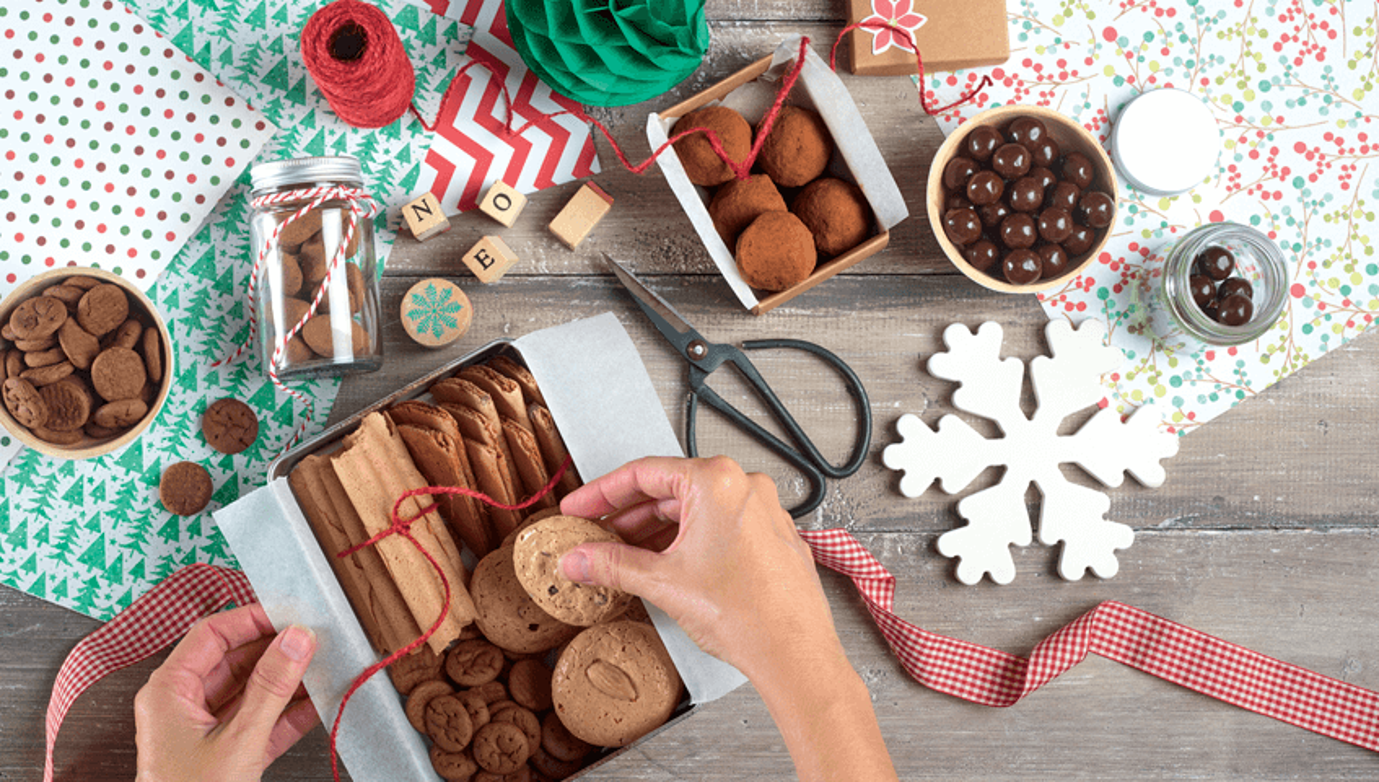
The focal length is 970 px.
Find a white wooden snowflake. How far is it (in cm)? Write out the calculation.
Position in the image: (1031, 450)
Edge pixels: (943, 333), (1119, 567)
Span in the image = √((1119 - 943)² + (567 - 333)²) = 293 px
True span ≈ 16.1 cm
Depth = focal length · true span / span in the image = 970 · 16.1 / 293 = 53.3 cm
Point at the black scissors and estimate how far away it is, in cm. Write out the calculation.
Position in the image: (738, 357)
Edge pixels: (604, 259), (855, 471)
Span in the image = √((855 - 604)² + (471 - 259)²) = 329 px
True span ≈ 17.3 cm
Depth = focal length · true span / span in the image = 970 · 17.3 / 329 = 51.0 cm
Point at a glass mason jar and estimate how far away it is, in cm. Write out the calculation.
Position in the image: (315, 267)
Edge pixels: (303, 158), (326, 373)
Span in the image = √((326 - 303)² + (373 - 158)²) = 216 px
True span ≈ 10.7 cm
Depth = focal length · true span / span in the image = 970 · 10.7 / 216 = 48.1 cm
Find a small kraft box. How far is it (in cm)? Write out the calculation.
Position in the image: (842, 163)
Edge pixels: (722, 82), (868, 254)
Span in the image = √((868 - 722)² + (254 - 82)²) = 226 px
True span ≈ 11.5 cm
Depth = focal length · true span / span in the image = 970 · 11.5 / 226 = 49.4 cm
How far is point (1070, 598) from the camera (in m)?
0.540
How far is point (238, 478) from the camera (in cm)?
51.4
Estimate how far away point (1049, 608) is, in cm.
54.0
